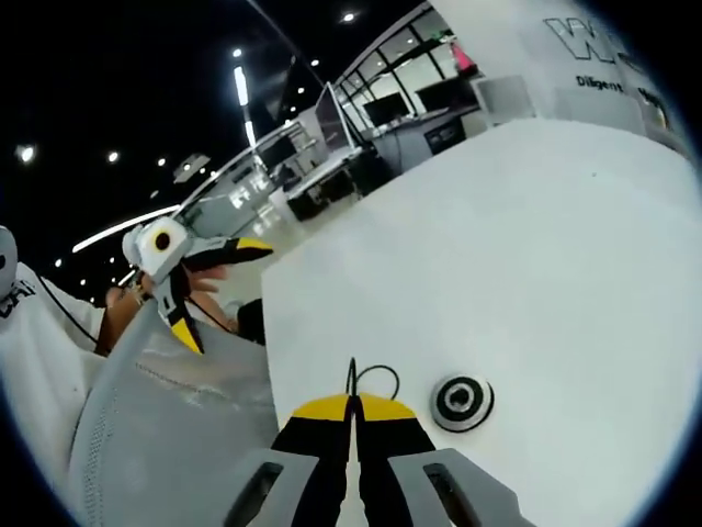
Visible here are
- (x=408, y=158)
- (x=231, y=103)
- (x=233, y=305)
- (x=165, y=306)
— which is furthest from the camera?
(x=231, y=103)

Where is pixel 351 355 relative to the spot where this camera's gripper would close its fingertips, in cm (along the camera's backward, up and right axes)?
(-9.8, -1.3, -0.6)

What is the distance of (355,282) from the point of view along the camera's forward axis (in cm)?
31.4

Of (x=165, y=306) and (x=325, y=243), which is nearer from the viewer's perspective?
(x=165, y=306)

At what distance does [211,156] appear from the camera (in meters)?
3.76

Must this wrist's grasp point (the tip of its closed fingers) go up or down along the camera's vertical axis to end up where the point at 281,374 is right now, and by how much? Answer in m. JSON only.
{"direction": "down", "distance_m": 0.050}

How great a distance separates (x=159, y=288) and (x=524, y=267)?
41.5cm

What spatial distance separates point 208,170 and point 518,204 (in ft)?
19.18

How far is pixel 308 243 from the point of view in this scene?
1.761 feet

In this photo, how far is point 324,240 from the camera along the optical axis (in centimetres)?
49.5

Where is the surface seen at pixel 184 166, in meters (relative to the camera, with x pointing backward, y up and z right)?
(-3.272, 2.251, -3.338)

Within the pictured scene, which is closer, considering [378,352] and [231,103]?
[378,352]

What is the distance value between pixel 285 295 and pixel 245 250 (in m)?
0.15

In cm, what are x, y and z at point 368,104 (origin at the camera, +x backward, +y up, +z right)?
(-207.4, 198.1, 16.0)

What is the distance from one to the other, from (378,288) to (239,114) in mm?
4736

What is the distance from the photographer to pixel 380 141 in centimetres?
217.1

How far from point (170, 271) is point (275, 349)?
0.18 metres

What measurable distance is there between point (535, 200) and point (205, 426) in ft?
1.68

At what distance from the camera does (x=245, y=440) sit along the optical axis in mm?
192

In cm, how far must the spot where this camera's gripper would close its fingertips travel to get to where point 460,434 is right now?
7.9

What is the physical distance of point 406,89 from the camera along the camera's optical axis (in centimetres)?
289.1

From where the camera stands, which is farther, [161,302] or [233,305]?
[233,305]

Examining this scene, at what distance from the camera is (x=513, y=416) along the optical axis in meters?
0.11

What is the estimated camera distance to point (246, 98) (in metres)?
2.47

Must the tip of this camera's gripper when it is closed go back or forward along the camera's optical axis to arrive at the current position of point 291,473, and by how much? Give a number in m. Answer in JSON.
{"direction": "back", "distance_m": 0.082}

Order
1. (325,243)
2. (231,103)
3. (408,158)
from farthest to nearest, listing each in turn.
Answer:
(231,103)
(408,158)
(325,243)

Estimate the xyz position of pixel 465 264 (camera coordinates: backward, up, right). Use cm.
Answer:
(-23.5, 1.8, 12.3)
